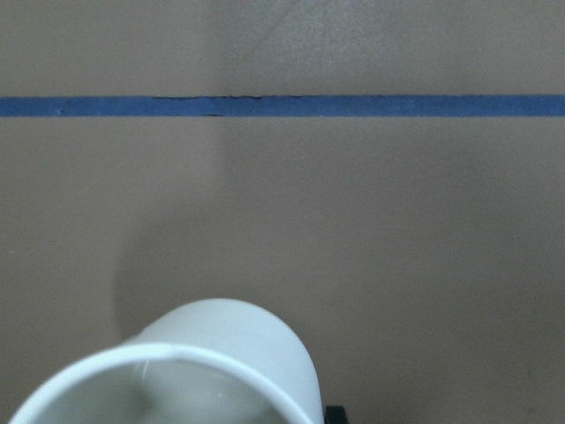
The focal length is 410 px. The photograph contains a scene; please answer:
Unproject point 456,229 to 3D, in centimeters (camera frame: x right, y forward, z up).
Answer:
(7.9, 18.5, -0.8)

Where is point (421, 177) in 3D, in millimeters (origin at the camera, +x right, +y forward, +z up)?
(63, 186, 15)

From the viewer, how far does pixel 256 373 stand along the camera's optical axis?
14.2cm

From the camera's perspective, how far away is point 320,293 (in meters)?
0.189

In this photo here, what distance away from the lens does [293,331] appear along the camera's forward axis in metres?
0.190

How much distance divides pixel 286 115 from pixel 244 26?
0.047 meters

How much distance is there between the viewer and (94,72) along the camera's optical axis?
19.7cm

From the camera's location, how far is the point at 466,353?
18.4 cm

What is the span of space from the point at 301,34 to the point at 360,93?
39 millimetres

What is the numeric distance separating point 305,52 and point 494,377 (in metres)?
0.172

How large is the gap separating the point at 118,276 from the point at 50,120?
8.3 centimetres

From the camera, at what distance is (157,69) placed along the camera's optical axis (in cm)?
19.5

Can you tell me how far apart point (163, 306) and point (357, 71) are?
143 mm

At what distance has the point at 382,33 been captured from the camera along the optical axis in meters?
0.188

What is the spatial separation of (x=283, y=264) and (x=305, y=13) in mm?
118

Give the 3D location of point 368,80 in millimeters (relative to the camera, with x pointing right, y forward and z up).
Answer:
(39, 189, 60)

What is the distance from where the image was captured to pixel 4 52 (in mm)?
200

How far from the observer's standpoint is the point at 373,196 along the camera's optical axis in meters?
0.188
